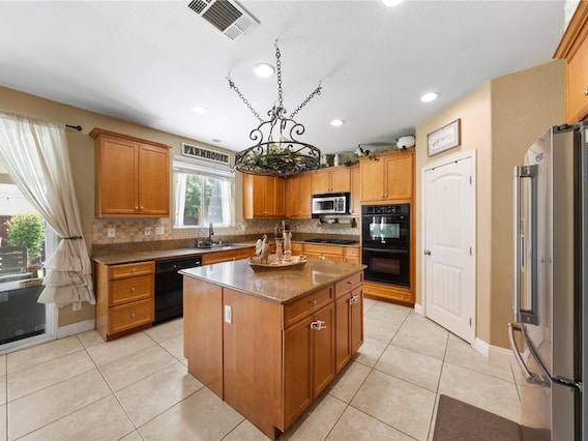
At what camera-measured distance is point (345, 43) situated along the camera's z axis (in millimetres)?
1787

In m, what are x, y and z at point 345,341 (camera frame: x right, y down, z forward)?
(0.46, 1.06, 2.03)

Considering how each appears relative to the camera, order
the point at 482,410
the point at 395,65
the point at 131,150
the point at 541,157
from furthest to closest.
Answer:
the point at 131,150, the point at 395,65, the point at 482,410, the point at 541,157

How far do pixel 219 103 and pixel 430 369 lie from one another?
11.4 ft

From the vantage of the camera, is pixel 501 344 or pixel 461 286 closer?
pixel 501 344

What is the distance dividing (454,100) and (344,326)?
2742 millimetres

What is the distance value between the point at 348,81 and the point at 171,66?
5.32 feet

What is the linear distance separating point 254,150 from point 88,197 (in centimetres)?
252

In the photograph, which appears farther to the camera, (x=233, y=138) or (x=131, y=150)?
(x=233, y=138)

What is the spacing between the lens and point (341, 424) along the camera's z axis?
5.06ft

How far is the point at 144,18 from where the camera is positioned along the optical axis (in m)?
1.59

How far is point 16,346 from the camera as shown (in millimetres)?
2534

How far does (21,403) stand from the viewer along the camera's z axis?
1789 mm

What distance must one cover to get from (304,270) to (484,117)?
2314 mm

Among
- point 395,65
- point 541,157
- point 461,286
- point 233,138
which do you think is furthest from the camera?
point 233,138

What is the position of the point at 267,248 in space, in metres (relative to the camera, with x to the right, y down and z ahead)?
(-0.24, 0.26, 2.17)

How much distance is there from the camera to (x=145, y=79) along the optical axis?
2.28 meters

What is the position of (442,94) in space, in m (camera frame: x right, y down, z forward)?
(1.62, -1.37, 2.49)

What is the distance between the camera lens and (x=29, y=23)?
1.65m

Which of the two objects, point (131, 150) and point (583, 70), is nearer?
point (583, 70)

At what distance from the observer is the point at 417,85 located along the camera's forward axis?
2.33 m

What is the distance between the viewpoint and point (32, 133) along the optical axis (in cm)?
255

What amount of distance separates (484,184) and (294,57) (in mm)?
2171
